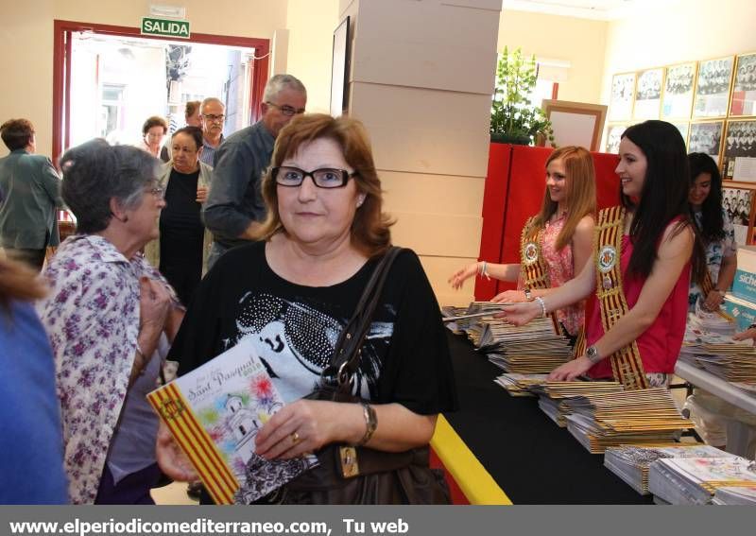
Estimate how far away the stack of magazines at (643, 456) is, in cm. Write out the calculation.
Edge pixels: (603, 460), (737, 457)
Actual span ≈ 30.9 cm
Span in pixels = √((737 − 603)² + (460 − 457)²) = 134 px
Focal length ≈ 730 px
Distance = focal length × actual span / span in pixels = 730 × 30.9 / 134 = 168.3 cm
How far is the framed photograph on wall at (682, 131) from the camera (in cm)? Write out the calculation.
Edge pixels: (670, 122), (686, 146)
Actual span ≈ 32.5 cm
Span in pixels = √((686 − 670)² + (146 − 122)²) = 29 px
Distance = focal length × actual span / span in pixels = 730 × 32.5 / 29 = 818.1 cm
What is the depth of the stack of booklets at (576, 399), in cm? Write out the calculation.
Edge pixels: (547, 416), (615, 382)
Actual span ≈ 21.4 cm
Span in pixels = √((615 − 547)² + (416 − 382)²) = 76 px
Distance = focal length × actual span / span in pixels = 730 × 21.4 / 76 = 205.6 cm
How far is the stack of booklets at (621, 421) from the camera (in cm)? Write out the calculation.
Edge pixels: (567, 429), (681, 412)
Actual span ≈ 29.3 cm
Span in pixels = √((681 − 567)² + (429 − 412)²) = 115 px
Distance = focal length × actual span / span in pixels = 730 × 29.3 / 115 = 186.0 cm
